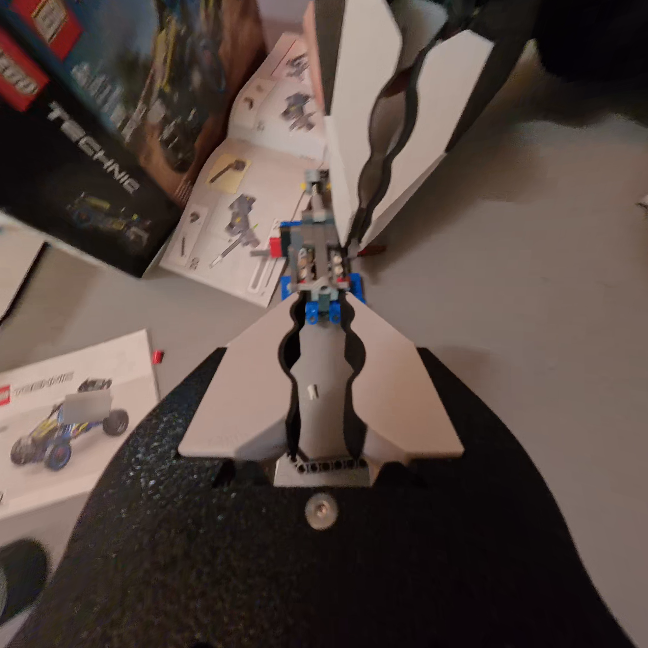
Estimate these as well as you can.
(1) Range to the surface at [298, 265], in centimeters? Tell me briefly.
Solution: Looks like 17.9cm.
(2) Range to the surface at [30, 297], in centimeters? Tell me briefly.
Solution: Looks like 23.5cm.
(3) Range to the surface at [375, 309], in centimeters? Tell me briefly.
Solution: Looks like 20.5cm.
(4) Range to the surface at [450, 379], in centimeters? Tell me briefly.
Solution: Looks like 8.4cm.
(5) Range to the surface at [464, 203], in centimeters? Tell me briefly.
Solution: Looks like 21.5cm.
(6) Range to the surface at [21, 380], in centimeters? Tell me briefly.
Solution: Looks like 21.4cm.
